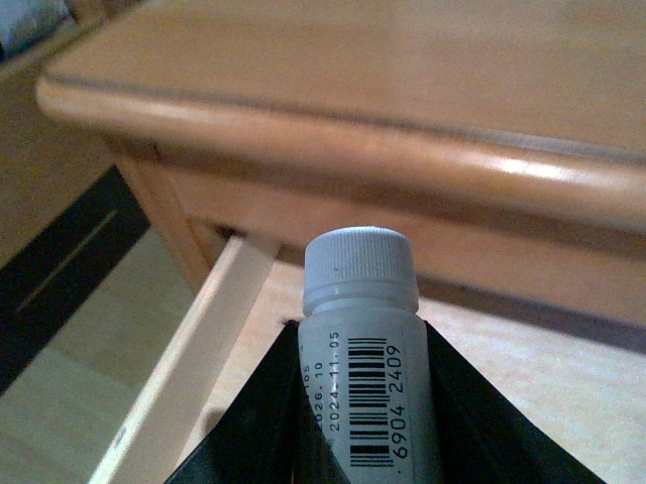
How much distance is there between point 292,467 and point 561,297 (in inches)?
6.40

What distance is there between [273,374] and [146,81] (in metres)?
0.156

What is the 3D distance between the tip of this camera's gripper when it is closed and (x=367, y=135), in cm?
7.5

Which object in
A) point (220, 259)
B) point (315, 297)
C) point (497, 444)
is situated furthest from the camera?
point (220, 259)

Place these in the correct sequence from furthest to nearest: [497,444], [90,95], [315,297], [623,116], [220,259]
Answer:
[220,259]
[90,95]
[623,116]
[315,297]
[497,444]

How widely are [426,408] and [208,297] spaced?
208 mm

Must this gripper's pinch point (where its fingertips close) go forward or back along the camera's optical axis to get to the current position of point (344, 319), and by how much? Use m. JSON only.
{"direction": "back", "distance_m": 0.021}

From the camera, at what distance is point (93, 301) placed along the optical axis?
2.390 feet

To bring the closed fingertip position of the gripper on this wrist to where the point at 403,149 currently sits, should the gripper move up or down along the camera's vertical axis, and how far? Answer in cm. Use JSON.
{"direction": "up", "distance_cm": 5.6}

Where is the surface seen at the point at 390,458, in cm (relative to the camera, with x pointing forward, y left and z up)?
(6.9, -1.2, -3.7)

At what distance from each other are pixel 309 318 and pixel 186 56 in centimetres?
15.9

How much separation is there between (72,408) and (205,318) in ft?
1.658

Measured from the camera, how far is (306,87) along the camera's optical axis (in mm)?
161

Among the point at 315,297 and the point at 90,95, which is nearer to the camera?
the point at 315,297

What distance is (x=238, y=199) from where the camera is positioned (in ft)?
0.703

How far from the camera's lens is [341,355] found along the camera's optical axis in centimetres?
7.6

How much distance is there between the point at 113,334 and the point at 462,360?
2.384 feet

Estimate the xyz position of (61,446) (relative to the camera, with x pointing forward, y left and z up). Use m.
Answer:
(0.573, 0.377, -0.288)

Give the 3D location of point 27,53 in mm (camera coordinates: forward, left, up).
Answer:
(474, 352, 230)

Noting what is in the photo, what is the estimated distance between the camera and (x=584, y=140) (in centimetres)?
12.9

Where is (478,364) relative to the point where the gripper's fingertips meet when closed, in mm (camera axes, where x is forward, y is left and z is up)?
(164, -95, -56)

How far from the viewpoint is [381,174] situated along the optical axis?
0.146 metres

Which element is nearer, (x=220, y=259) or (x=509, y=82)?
(x=509, y=82)

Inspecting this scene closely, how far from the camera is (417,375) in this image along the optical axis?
7.7 centimetres

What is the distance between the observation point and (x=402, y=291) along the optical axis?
0.085m

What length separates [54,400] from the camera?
2.026 ft
